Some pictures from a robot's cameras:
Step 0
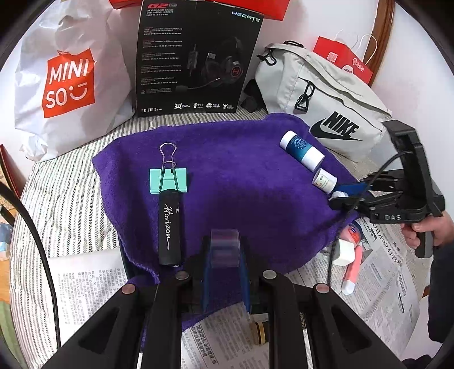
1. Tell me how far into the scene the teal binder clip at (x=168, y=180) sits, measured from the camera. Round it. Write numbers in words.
Eighteen centimetres.
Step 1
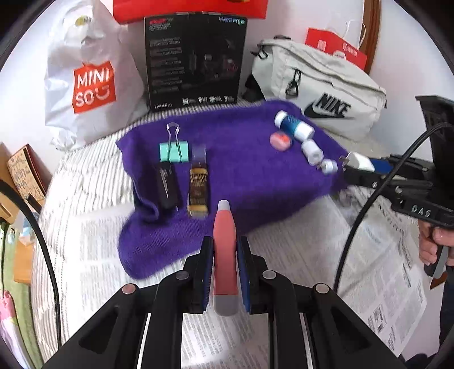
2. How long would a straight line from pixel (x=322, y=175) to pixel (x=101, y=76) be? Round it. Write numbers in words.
Thirty-nine centimetres.
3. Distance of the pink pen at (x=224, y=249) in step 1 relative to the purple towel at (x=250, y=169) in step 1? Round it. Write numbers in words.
Fifteen centimetres.
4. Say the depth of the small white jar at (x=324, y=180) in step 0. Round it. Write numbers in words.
Twenty-three centimetres.
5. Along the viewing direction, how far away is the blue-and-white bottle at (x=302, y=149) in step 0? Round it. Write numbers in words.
Twenty-five centimetres.
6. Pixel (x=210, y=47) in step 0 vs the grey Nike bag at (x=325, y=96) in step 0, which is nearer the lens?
Pixel (x=210, y=47) in step 0.
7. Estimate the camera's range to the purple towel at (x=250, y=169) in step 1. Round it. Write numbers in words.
Twenty-four centimetres.
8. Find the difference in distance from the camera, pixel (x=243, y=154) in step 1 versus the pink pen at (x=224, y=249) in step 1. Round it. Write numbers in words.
Fifteen centimetres.
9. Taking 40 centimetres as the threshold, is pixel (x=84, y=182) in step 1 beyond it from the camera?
No.
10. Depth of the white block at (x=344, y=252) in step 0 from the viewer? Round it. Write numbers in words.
Sixteen centimetres.
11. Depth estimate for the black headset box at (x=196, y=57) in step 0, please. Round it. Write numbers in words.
Twenty-two centimetres.
